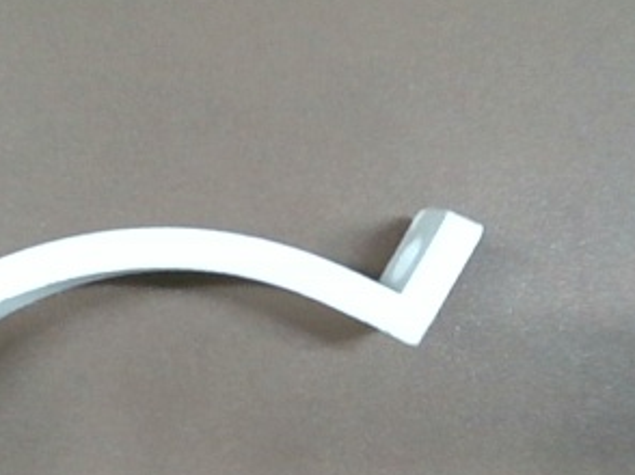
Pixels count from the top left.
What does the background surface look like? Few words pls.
Plain, flat, brownish-grey surface
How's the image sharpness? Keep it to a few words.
Slightly soft and grainy
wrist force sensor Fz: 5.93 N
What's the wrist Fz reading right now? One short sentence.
The wrist Fz reading is 5.93 N.
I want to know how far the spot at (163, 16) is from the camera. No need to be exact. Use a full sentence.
The camera's distance to the spot at (163, 16) comes out to 0.18 m.
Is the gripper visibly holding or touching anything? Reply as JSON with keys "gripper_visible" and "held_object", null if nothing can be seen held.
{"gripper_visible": false, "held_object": null}
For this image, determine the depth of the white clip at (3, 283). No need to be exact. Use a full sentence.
The white clip at (3, 283) lies at roughly 0.14 m from the camera.
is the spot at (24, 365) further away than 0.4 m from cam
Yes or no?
no
